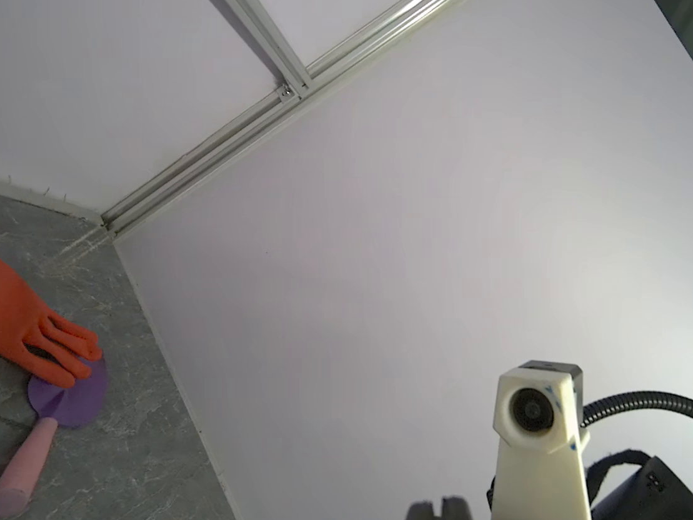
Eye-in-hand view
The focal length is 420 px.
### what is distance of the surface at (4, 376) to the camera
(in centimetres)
49.3 centimetres

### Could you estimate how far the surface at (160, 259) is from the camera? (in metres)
0.794 metres

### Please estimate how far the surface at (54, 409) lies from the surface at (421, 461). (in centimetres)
45.1 centimetres

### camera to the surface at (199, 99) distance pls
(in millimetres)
715 millimetres

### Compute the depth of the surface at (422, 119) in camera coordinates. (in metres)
0.702 metres

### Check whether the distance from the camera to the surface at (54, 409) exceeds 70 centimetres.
no

